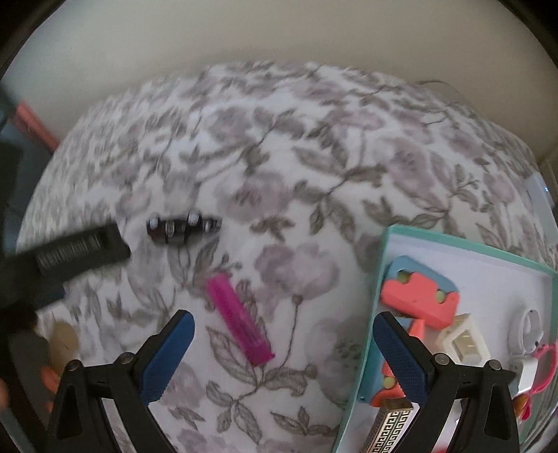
Operator: The tray at pixel (379, 278) is less than 20 cm from camera, true?
Robot: Yes.
Operator: Give the depth of the point at (133, 109) relative to the camera.
Robot: About 34.3 cm.
Operator: Estimate the camera's range to the point at (133, 146).
Robot: Close to 28.2 cm.
